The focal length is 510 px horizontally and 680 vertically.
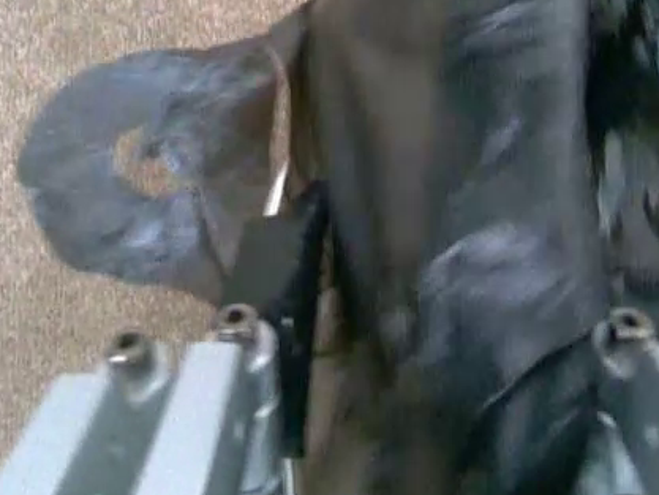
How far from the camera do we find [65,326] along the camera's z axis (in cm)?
31.4

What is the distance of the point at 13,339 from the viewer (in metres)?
0.304

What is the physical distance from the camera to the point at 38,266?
313 millimetres

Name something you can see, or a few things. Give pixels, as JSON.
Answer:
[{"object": "bag", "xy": [131, 176]}]

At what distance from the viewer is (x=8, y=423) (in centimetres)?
29.9

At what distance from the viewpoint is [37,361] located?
1.009ft

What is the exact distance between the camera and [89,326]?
0.318 meters

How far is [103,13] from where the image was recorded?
33.7 cm

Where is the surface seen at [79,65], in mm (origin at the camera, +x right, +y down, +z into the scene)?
(-156, -86, 329)

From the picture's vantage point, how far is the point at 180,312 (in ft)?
1.111

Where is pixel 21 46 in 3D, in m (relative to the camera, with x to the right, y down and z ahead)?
(-0.186, -0.091, 0.318)
